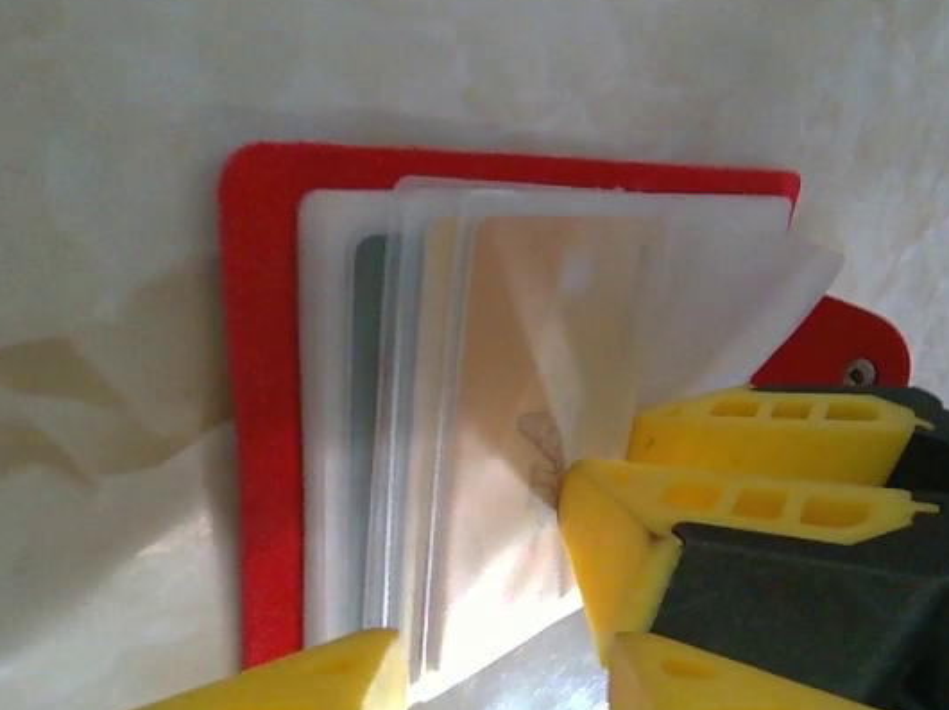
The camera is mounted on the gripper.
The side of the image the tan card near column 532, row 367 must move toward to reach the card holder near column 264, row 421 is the left.
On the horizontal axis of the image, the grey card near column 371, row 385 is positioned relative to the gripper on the left.
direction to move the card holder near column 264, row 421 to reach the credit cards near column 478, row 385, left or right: right
